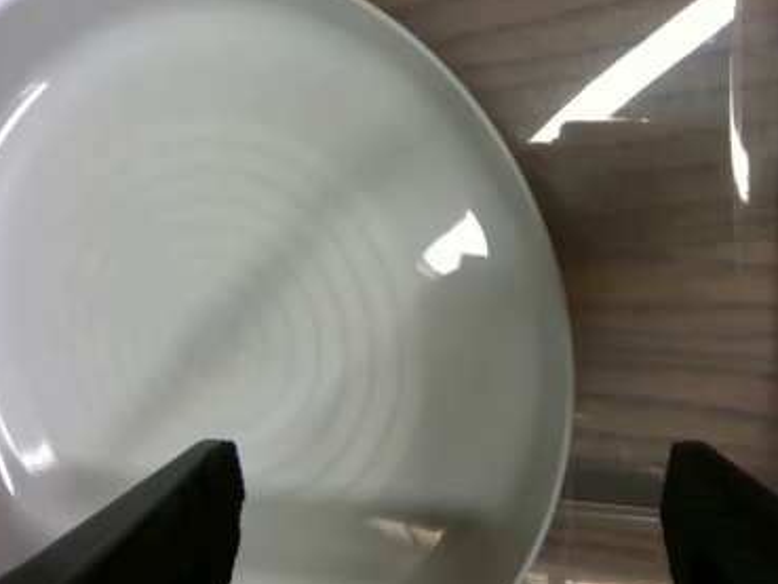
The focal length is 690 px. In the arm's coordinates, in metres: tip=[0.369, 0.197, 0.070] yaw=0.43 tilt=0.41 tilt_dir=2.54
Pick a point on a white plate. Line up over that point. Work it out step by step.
White plate: at (209, 245)
Going straight down, the gripper lands at: (503, 358)
Error right in the image ≈ -0.077 m
Error up in the image ≈ 0.024 m
Image right, in the arm's axes = (cos(yaw), sin(yaw)) = (cos(0.43), sin(0.43)) = (0.909, 0.417)
Image up, in the arm's axes = (-sin(yaw), cos(yaw)) = (-0.417, 0.909)
Move = error right · image right + error up · image up = -0.077 · (0.909, 0.417) + 0.024 · (-0.417, 0.909) = (-0.080, -0.010) m
Target = tip + move = (0.369, 0.197) + (-0.080, -0.010) = (0.289, 0.187) m
Distance to move = √((-0.080)² + (-0.010)²) = 0.081 m
Already lined up (within 0.02 m)? 0.081 ≥ 0.02, so no
